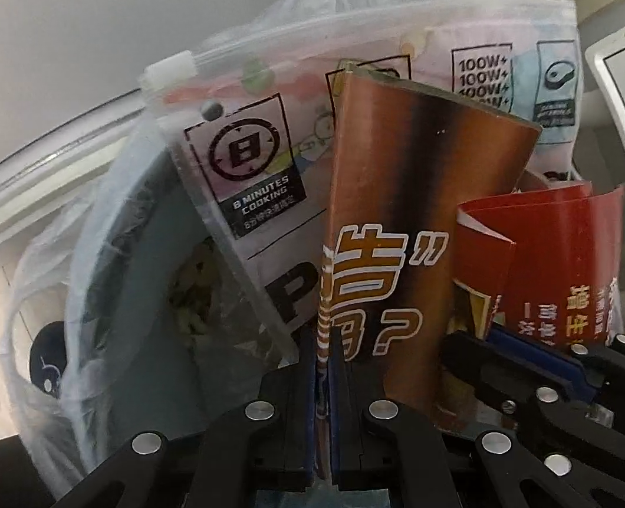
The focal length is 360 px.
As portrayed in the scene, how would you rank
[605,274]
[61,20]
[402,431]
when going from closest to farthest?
[402,431] → [605,274] → [61,20]

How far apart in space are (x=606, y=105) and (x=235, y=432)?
1.451 ft

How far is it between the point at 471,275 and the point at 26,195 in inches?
14.65

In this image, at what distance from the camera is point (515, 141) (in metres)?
0.094

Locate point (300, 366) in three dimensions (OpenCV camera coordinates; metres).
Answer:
(-0.003, 0.031, 0.096)

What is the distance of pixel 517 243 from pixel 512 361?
36 millimetres

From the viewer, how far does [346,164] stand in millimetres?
85

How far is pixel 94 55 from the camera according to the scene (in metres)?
0.207

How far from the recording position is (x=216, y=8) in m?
0.228

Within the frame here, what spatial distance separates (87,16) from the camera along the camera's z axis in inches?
6.48

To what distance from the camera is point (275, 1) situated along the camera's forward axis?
0.245m

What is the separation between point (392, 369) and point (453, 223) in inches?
2.07

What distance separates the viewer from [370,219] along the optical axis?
9.2cm

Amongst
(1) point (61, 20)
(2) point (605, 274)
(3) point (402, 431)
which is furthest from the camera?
(1) point (61, 20)

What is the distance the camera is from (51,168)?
0.272 meters

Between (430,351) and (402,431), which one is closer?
(402,431)

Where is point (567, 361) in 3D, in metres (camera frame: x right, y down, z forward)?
(0.078, 0.034, 0.088)

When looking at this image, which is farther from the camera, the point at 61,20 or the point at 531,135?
the point at 61,20

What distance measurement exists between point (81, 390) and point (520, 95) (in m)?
0.170

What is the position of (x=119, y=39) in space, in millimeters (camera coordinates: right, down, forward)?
(-145, -158, 207)

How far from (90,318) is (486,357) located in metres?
0.117

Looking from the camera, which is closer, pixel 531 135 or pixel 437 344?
pixel 531 135

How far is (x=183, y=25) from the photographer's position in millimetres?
231
